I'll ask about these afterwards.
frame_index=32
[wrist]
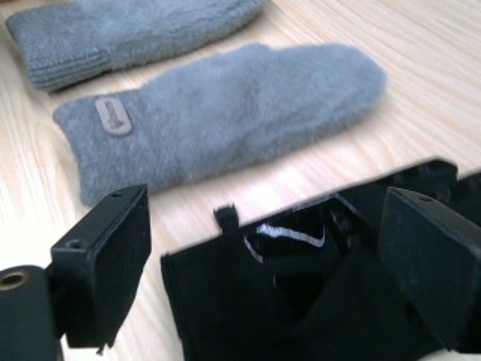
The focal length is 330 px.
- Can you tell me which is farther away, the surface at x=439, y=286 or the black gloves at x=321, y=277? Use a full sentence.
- When the surface at x=439, y=286 and the black gloves at x=321, y=277 are compared by camera distance, the farther is the black gloves at x=321, y=277.
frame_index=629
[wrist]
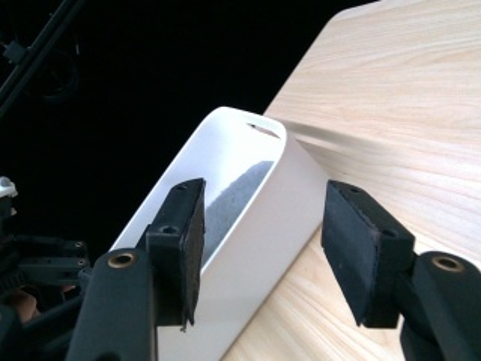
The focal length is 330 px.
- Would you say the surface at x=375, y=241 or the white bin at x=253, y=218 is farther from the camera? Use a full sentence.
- Of the surface at x=375, y=241 and the white bin at x=253, y=218, the camera is farther from the white bin at x=253, y=218.
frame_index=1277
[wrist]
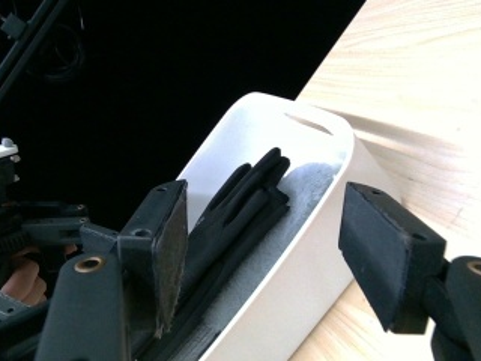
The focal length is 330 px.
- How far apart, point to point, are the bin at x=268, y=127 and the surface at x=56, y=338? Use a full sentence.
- In the real scene, the bin at x=268, y=127 and the surface at x=56, y=338 are separated by 33.8 centimeters, point to point.
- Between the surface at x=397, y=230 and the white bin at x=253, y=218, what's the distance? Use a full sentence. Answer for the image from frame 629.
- Measured point to point, the surface at x=397, y=230 and the white bin at x=253, y=218 are 20.0 centimeters apart.
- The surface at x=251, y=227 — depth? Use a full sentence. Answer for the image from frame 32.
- From the lens, the surface at x=251, y=227 is about 19.0 centimeters away.
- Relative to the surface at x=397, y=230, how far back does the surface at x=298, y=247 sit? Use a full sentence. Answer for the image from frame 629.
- How much farther the surface at x=298, y=247 is than the surface at x=397, y=230 from the camera: 24.5 centimeters.
